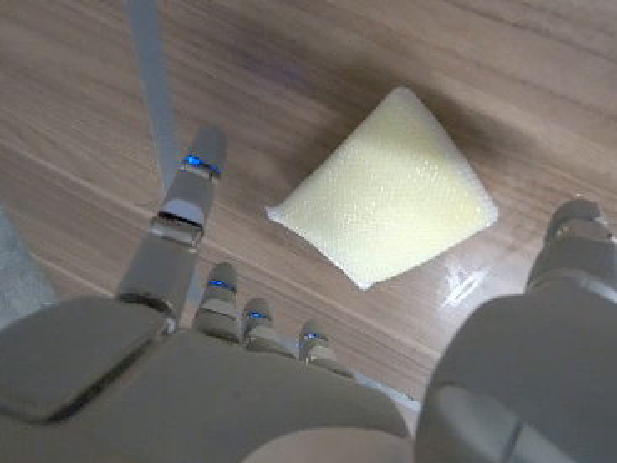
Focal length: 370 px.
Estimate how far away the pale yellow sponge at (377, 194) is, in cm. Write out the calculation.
Actual span ≈ 7.1 cm
Endpoints: (336, 151), (436, 255)
Apparent span = √((436 - 336)² + (255 - 151)²) = 144 px
Depth = focal length · actual span / apparent span = 370 · 7.1 / 144 = 18.2 cm
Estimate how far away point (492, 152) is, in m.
0.17
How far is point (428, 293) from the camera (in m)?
0.24
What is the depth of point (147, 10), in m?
0.18
